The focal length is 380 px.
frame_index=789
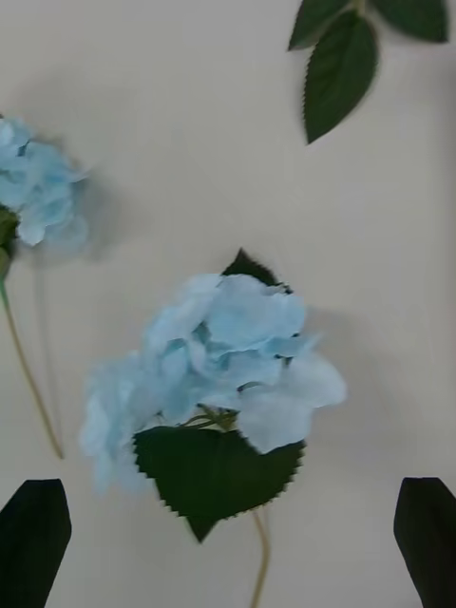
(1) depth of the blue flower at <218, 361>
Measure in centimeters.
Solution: It's roughly 19.5 cm from the lens.
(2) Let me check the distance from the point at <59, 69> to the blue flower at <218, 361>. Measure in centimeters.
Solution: roughly 30.7 cm
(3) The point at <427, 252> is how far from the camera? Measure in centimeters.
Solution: I'd estimate 23.1 cm.
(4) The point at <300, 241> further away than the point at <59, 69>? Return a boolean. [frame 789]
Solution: False
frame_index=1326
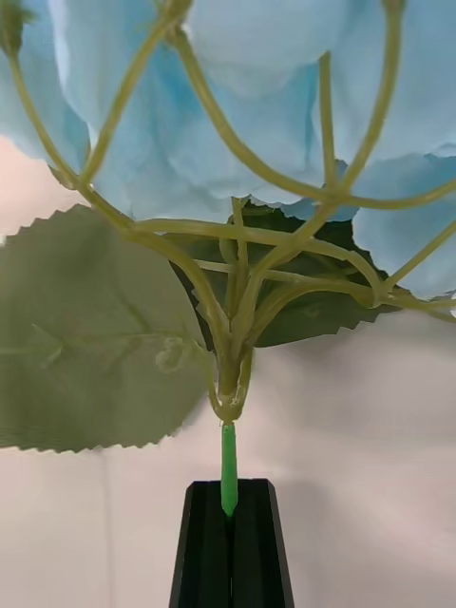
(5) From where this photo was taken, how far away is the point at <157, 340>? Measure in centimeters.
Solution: 12.4 cm, roughly.
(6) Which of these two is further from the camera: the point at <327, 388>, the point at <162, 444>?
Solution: The point at <162, 444> is the farther one.
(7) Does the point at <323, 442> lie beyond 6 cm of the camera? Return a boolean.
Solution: True
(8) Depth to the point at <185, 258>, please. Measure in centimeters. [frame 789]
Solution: The depth is 29.4 cm.
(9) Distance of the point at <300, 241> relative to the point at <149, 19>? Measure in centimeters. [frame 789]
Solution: Best guess: 21.4 cm.
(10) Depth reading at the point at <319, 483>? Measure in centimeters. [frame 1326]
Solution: The depth is 11.3 cm.
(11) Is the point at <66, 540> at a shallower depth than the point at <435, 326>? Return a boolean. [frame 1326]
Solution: False
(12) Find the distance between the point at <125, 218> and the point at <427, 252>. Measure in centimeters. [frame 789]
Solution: About 22.7 cm.
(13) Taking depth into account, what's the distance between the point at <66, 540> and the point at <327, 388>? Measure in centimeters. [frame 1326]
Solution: I get 12.5 cm.
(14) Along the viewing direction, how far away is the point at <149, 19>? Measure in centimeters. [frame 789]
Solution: About 29.0 cm from the camera.
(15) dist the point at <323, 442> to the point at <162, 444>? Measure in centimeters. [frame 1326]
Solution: Estimated: 5.6 cm.
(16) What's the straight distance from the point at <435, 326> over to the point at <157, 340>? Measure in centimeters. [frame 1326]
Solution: roughly 8.3 cm
